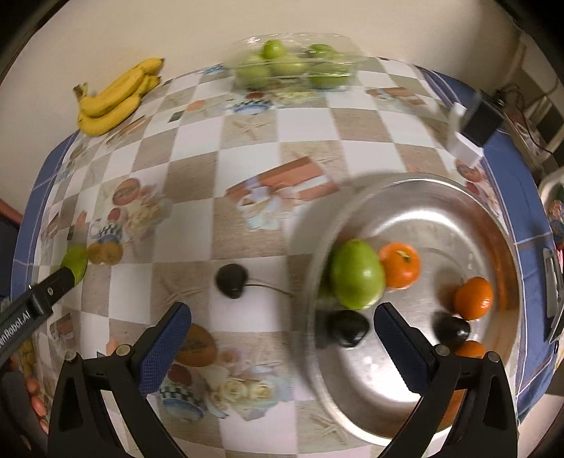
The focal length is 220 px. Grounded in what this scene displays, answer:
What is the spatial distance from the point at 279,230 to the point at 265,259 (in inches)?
1.07

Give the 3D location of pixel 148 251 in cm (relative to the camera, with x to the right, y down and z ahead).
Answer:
(-13.5, 0.9, 19.1)

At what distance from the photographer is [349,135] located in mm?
211

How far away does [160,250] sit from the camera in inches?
7.47

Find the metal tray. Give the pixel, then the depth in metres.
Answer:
(440,218), 0.169 metres

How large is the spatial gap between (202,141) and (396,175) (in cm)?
21.3

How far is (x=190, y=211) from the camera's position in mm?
198

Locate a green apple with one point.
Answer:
[356, 275]

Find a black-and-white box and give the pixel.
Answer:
[472, 123]

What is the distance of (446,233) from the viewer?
0.167 m

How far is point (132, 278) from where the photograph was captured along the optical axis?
0.603 feet

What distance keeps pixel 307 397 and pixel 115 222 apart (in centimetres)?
27.5

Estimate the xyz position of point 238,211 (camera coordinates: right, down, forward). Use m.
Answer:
(-0.039, -0.028, 0.193)

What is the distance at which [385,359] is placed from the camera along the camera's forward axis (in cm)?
14.3

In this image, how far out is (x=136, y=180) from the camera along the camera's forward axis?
0.221 meters

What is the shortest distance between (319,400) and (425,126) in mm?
328

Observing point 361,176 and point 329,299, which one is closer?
point 329,299

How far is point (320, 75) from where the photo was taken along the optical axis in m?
0.213

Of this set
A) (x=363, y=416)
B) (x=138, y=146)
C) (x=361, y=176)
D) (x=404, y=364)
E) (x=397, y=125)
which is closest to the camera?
(x=404, y=364)

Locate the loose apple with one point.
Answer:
(75, 260)

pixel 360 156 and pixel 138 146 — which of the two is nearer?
pixel 360 156
